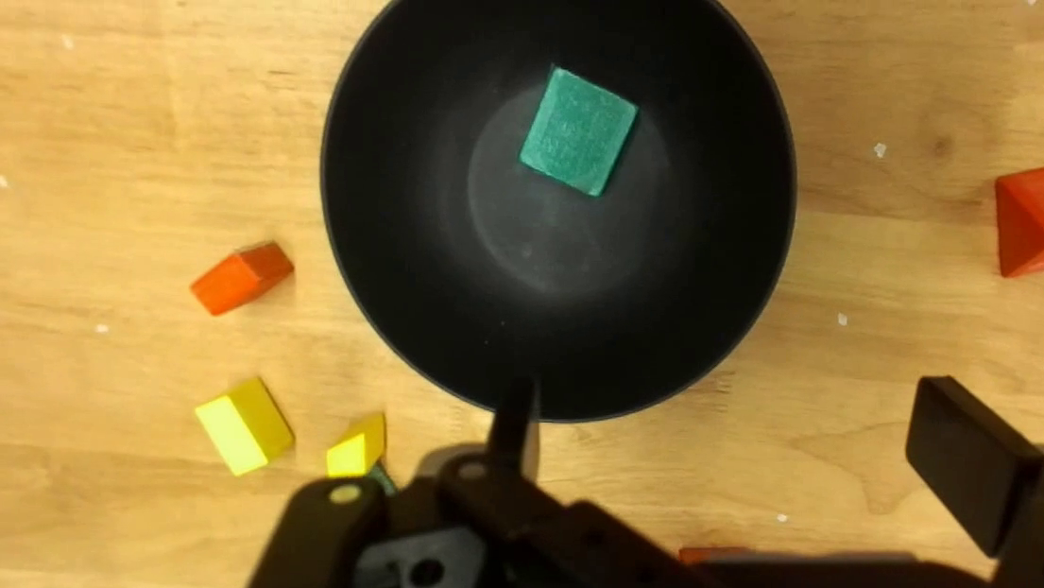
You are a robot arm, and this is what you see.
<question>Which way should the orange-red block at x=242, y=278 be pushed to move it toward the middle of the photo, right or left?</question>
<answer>Right.</answer>
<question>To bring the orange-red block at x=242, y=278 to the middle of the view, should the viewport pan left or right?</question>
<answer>Left.</answer>
